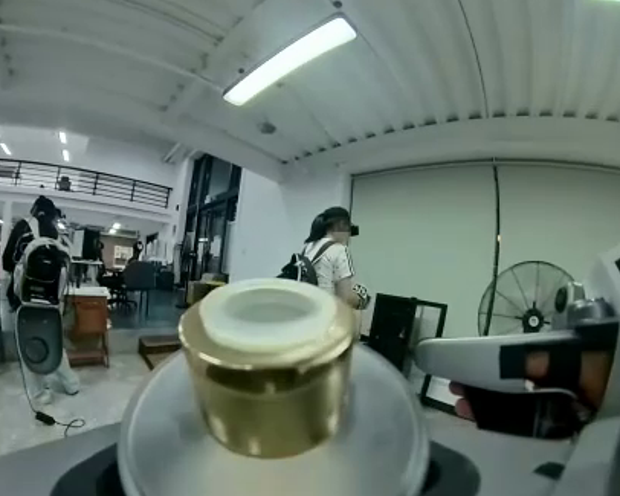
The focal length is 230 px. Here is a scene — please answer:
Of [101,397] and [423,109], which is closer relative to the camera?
[101,397]

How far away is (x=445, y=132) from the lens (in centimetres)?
233.7

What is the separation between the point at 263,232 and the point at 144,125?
240.0 cm

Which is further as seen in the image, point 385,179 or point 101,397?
point 385,179

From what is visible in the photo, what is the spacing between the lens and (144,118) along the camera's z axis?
2104 millimetres

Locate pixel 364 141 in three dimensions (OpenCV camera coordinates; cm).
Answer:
(69.4, -134.5, 291.5)

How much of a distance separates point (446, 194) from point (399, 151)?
702 millimetres

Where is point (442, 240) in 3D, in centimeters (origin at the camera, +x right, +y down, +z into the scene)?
(144.7, -12.5, 248.4)

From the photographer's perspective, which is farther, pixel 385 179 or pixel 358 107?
pixel 385 179

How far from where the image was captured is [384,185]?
299.7 cm

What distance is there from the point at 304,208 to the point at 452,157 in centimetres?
199.0

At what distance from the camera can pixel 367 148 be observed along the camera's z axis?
2.900 meters

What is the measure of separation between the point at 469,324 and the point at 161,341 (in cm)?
333.3

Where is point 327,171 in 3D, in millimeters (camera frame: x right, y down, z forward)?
(257, -1070, 3304)

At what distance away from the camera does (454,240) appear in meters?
2.403

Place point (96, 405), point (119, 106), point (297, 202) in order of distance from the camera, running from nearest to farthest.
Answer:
point (96, 405)
point (119, 106)
point (297, 202)

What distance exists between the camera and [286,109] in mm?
2422

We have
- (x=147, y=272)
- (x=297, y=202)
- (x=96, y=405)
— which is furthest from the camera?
(x=297, y=202)

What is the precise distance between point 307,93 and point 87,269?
11.043 feet

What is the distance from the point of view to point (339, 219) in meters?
1.441

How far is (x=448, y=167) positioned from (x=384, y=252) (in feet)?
4.064

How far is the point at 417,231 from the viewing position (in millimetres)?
2669

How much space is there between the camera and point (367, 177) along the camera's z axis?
3158 millimetres
